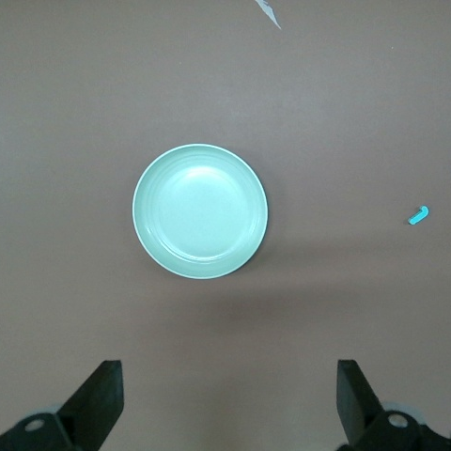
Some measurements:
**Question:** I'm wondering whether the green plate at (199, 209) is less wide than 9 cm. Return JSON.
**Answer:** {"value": false}

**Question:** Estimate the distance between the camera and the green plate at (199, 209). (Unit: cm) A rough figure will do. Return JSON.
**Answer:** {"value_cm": 55}

